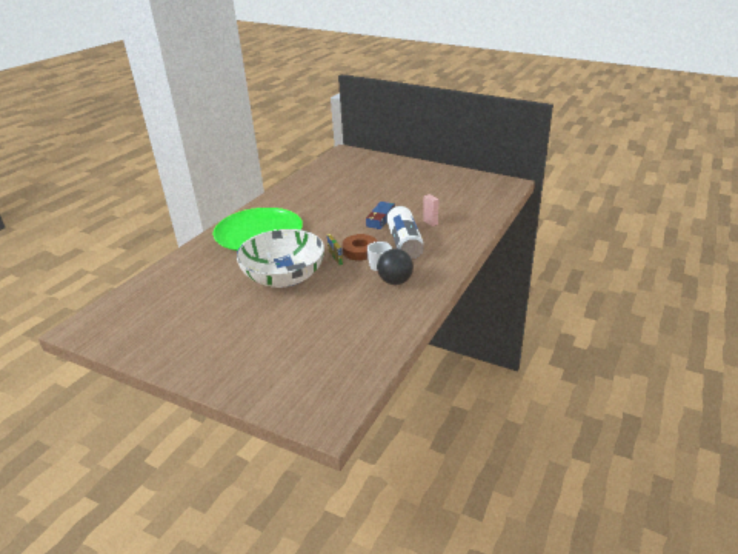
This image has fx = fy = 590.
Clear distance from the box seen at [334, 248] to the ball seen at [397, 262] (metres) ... 0.086 meters
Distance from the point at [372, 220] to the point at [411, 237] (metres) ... 0.154 meters
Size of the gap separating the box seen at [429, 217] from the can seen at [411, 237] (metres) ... 0.036 meters
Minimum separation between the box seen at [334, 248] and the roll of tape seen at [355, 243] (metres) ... 0.014 meters
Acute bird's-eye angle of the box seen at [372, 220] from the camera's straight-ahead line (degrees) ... 25 degrees
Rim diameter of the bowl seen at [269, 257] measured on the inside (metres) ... 0.152 meters
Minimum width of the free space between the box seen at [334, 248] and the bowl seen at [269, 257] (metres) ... 0.027 meters
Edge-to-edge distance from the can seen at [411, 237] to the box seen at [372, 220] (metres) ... 0.013 meters
